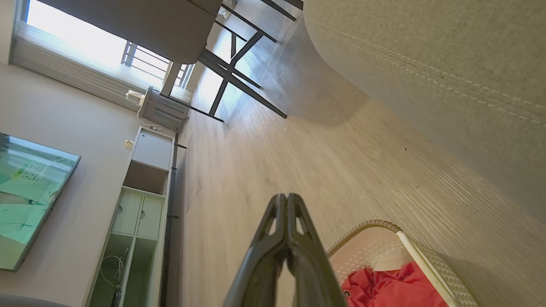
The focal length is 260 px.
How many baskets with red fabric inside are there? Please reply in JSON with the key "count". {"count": 1}
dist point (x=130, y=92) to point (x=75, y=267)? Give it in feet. approx. 7.5 feet
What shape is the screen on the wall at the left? It is a flat rectangle.
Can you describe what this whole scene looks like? This is a tilted view of a bright room with a light wood floor, a pale wall and a window. A dark table with thin dark legs stands near the window, a low cabinet runs along the wall below a screen, and a large grey-beige upholstered piece is on the right. In the foreground, the gripper points toward a woven basket with red fabric inside.
